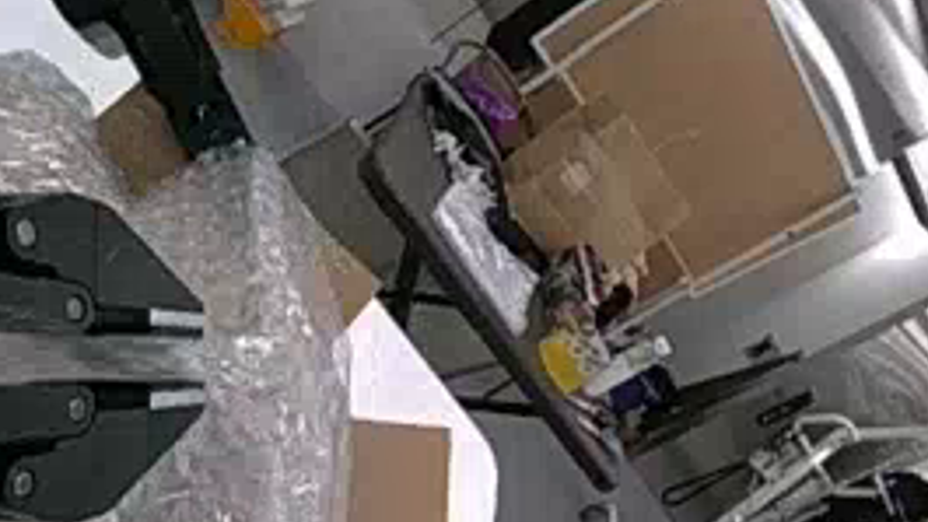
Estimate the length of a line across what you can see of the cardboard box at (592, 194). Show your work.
Physical size ~ 36.3 cm
Edges: (543, 131), (638, 253)
Size in pixels = sqrt((638 - 543)**2 + (253 - 131)**2) = 155 px
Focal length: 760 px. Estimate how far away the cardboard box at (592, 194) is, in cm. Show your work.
Distance = focal length * physical size / size in pixels = 760 * 36.3 / 155 = 178.0 cm
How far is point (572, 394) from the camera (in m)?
1.455
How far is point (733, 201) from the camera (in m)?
3.606
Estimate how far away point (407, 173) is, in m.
1.248
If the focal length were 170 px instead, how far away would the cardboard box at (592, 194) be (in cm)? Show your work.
Distance = focal length * physical size / size in pixels = 170 * 36.3 / 155 = 39.8 cm
